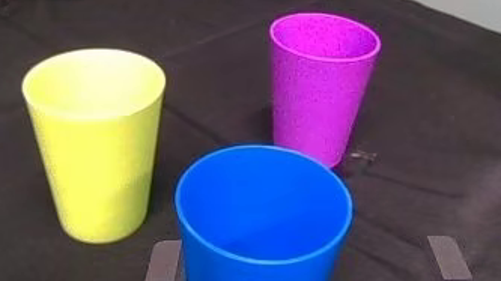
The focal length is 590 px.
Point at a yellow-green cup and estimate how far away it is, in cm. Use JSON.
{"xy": [92, 101], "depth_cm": 30.3}
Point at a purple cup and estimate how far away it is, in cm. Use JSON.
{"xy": [330, 66], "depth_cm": 31.5}
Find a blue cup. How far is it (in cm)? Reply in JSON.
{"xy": [264, 211], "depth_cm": 24.5}
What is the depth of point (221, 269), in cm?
19.0
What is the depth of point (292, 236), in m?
0.24
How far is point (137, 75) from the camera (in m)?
0.30
